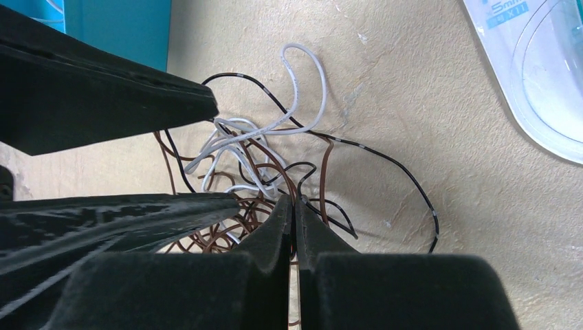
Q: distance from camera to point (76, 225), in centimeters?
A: Somewhere near 6.8 centimeters.
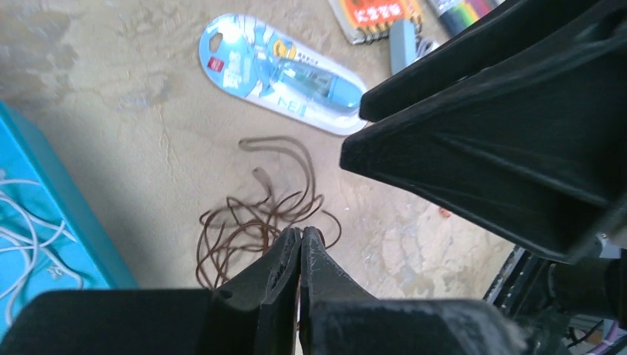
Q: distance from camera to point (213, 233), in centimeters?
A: Somewhere near 24.9 centimeters.
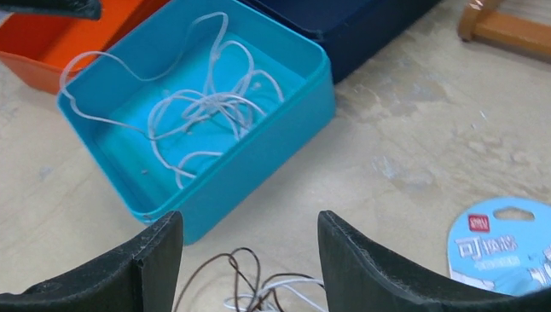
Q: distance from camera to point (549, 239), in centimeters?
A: Somewhere near 23.1 centimeters.
